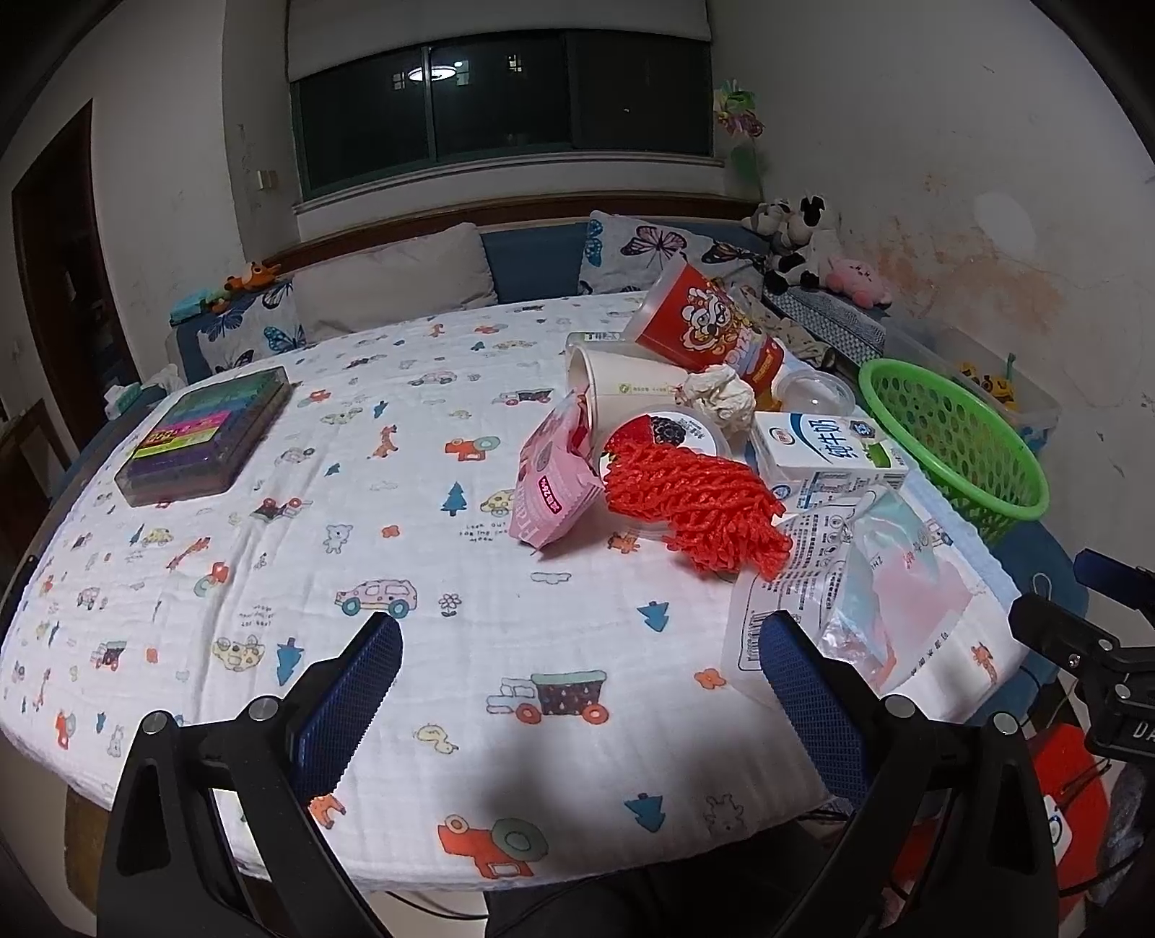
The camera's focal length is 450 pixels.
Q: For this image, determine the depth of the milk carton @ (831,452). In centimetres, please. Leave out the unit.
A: 25.3
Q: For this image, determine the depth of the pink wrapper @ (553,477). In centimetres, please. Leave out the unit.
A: 23.7
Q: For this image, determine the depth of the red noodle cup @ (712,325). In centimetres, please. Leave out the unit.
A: 29.0
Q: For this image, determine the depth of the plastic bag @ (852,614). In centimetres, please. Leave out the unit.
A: 15.2
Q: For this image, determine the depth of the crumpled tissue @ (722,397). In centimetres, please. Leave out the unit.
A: 28.1
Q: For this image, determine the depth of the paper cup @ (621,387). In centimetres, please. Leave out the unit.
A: 30.1
